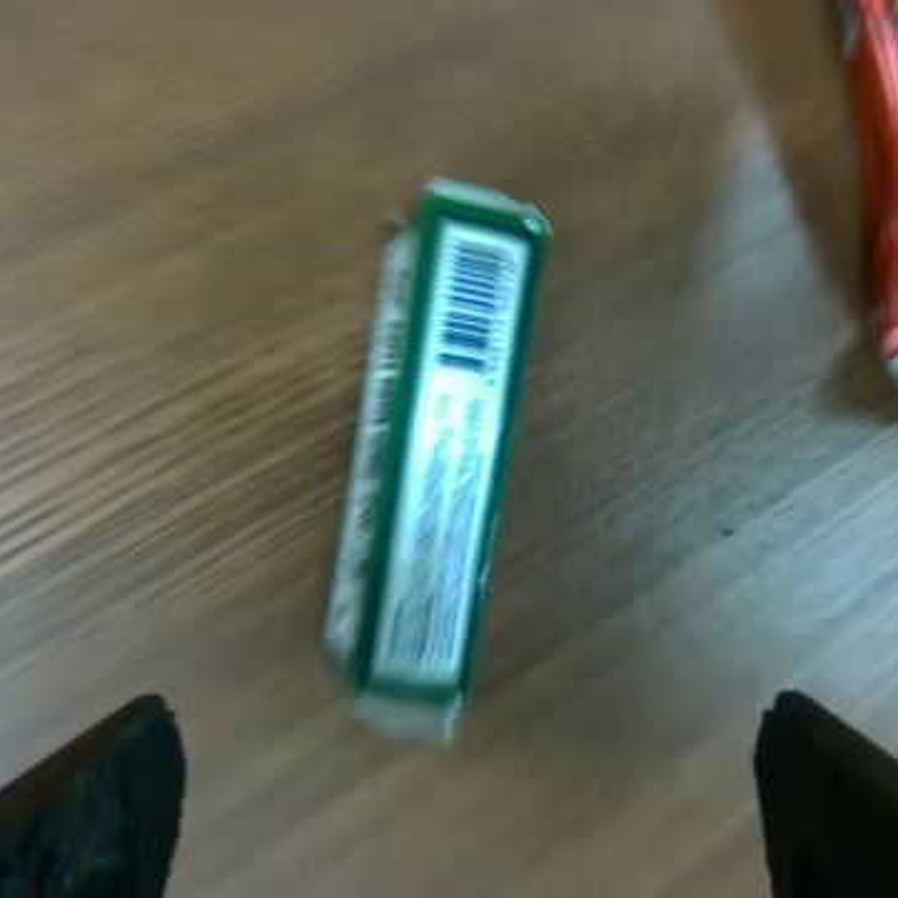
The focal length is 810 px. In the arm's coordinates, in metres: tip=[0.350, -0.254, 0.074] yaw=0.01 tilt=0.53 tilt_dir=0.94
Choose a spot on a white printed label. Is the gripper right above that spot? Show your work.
White printed label: pixel (482, 258)
Going straight down, the gripper lands at: (364, 622)
Offset right in the picture ~ 0.021 m
Offset up in the picture ~ 0.068 m
Picture right, in the arm's axes = (cos(yaw), sin(yaw)) = (cos(0.01), sin(0.01)) = (1.000, 0.010)
Picture up, in the arm's axes = (-sin(yaw), cos(yaw)) = (-0.010, 1.000)
Move = offset right * picture right + offset up * picture up = 0.021 * (1.000, 0.010) + 0.068 * (-0.010, 1.000) = (0.020, 0.068) m
New position = tip + move = (0.350, -0.254) + (0.020, 0.068) = (0.370, -0.186) m
Length of the move = sqrt(0.020**2 + 0.068**2) = 0.071 m
Lined up (within 0.02 m)? 0.071 >= 0.02, so no
